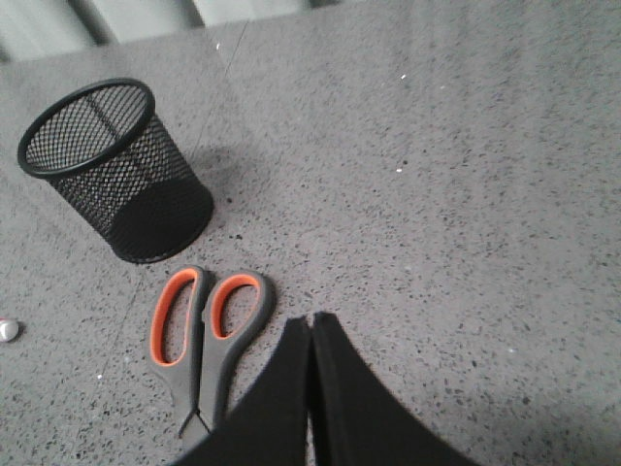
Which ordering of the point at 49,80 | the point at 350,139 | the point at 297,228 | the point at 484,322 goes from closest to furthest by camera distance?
the point at 484,322, the point at 297,228, the point at 350,139, the point at 49,80

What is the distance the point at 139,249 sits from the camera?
12.86 inches

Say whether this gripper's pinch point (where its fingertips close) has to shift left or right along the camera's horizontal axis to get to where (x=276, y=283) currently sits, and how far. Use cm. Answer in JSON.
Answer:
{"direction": "left", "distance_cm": 2.5}

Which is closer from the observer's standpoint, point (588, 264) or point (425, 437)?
point (425, 437)

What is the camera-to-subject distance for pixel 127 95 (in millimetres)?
319

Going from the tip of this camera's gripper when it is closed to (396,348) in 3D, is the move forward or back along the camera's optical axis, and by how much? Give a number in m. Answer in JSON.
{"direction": "forward", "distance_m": 0.134}

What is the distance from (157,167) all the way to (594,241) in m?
0.257

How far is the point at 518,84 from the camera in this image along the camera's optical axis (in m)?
0.357

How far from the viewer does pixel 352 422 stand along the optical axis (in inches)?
2.75

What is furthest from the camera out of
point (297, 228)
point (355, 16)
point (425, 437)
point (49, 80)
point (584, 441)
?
point (49, 80)

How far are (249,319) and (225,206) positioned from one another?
11.0cm

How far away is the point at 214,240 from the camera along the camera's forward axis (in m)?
0.336

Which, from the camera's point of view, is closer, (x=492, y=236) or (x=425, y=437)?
(x=425, y=437)

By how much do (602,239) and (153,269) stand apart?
279 mm

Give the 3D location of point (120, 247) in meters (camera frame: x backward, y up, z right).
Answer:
(-0.327, -0.016, -0.132)

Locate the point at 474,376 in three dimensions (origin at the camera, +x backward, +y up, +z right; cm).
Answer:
(-23.2, -7.4, 7.8)

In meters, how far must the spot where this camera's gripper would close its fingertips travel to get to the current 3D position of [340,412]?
0.045

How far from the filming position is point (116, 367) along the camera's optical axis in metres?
0.289

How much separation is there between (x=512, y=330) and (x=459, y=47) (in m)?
0.264

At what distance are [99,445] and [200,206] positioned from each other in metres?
0.159

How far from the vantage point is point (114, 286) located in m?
0.330

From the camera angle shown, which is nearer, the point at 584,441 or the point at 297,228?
the point at 584,441

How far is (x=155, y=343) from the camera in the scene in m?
0.284

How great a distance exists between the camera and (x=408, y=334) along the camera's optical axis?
254 millimetres

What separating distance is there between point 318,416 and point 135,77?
511mm

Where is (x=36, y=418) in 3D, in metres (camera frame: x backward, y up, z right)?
(-0.280, -0.114, -0.162)

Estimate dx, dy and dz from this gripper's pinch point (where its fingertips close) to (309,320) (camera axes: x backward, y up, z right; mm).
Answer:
(-158, -25, -4)
